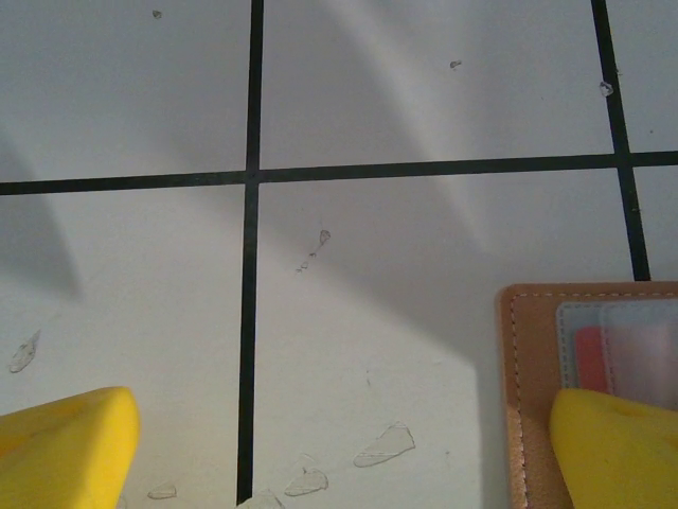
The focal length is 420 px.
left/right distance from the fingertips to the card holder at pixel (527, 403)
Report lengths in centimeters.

4.3 centimeters right

